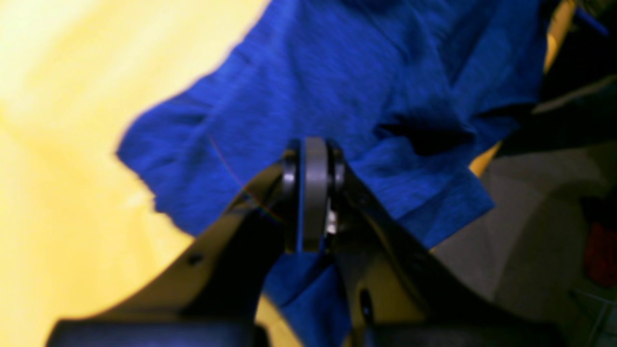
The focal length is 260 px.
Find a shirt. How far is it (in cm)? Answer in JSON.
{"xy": [347, 96], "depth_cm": 15.2}
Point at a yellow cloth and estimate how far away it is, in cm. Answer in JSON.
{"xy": [62, 145], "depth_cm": 14.7}
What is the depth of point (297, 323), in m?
0.144
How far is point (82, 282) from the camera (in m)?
0.141
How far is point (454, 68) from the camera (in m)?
0.177
